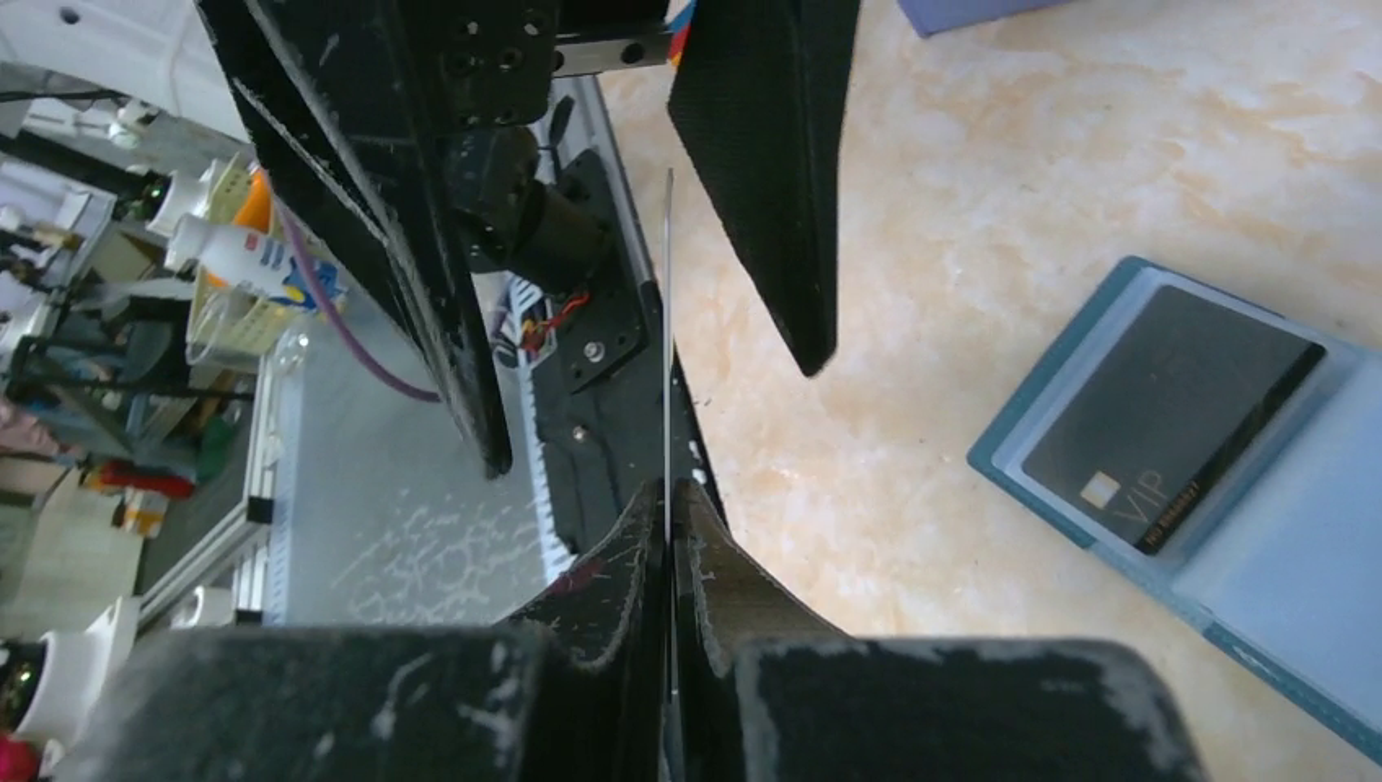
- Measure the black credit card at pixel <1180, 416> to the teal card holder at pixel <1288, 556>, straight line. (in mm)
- Around 52 mm, point to point.
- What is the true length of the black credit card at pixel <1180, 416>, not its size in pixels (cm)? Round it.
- Somewhere around 8 cm.
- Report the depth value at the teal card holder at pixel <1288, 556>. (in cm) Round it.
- Looks like 21 cm.
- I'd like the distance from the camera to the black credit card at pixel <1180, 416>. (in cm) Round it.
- 24 cm, roughly.
